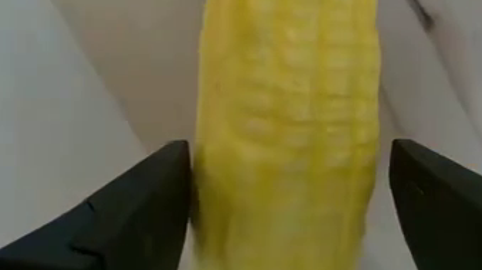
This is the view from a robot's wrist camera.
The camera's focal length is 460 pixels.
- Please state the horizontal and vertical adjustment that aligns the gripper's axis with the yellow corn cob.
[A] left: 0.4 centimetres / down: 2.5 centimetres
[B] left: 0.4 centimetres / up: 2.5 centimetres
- [B]
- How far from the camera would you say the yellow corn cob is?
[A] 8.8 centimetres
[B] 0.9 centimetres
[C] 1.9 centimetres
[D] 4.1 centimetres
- [A]
